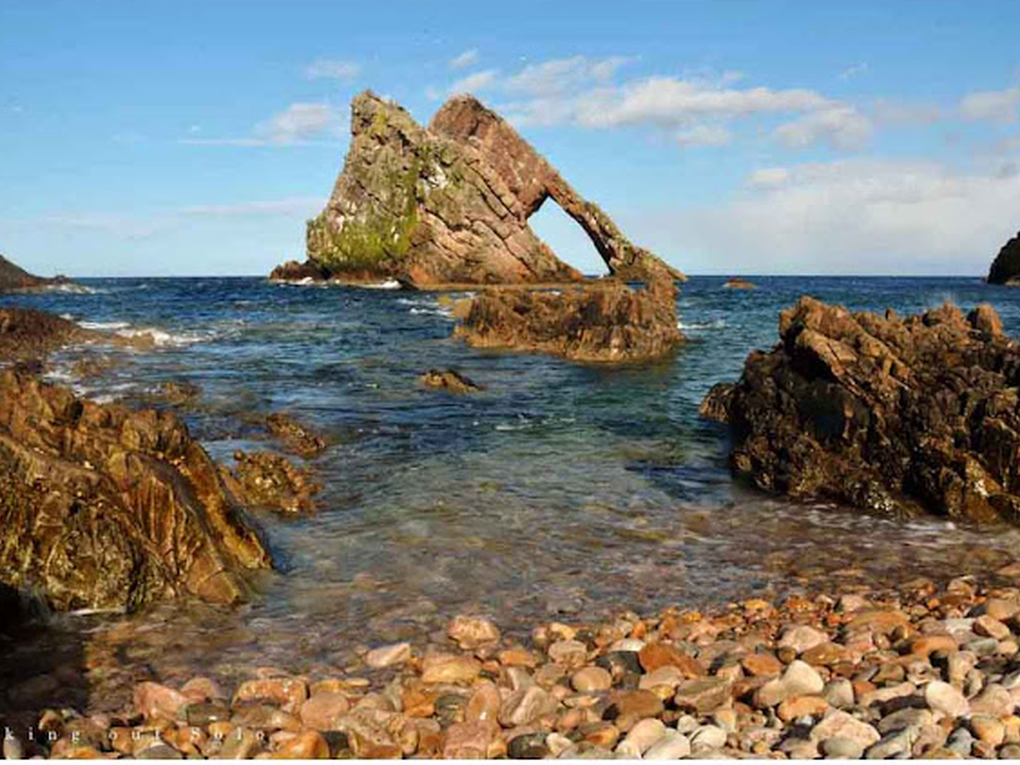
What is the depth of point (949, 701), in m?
5.14
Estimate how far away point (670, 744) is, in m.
4.80
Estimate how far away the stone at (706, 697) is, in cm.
543.0
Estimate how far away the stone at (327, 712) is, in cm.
544.9
